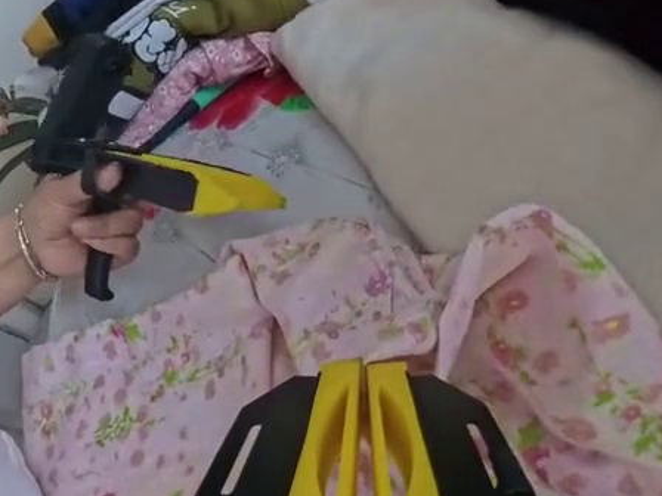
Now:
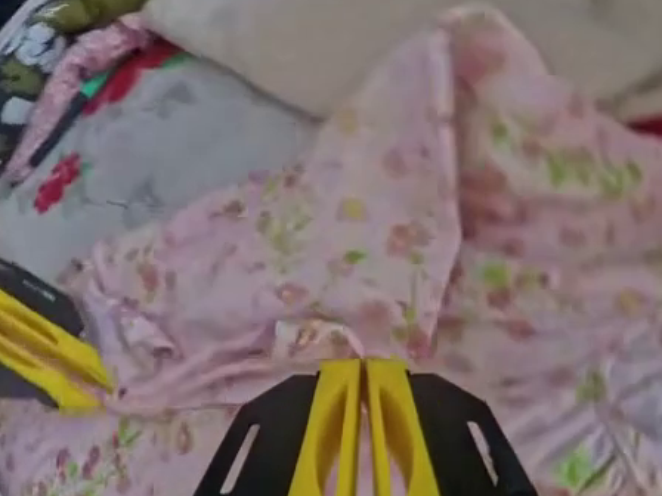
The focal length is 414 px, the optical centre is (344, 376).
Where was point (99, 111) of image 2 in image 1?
[208, 129]
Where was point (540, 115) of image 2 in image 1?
[648, 383]
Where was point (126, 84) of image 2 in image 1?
[241, 110]
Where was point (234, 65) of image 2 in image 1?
[359, 148]
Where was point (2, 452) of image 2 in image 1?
[47, 462]
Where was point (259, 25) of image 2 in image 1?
[395, 113]
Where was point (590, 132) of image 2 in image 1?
out of view
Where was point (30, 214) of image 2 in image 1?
hidden
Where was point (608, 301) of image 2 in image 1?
out of view
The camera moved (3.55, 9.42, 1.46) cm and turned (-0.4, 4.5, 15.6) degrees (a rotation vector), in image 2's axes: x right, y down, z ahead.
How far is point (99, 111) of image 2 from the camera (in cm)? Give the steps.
Same point in image 1: (208, 129)
Lens distortion: too large to triangulate
Depth by eye ≈ 43.2 cm
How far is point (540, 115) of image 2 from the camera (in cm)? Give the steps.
Same point in image 1: (648, 383)
Lens distortion: too large to triangulate
Depth by eye ≈ 17.9 cm
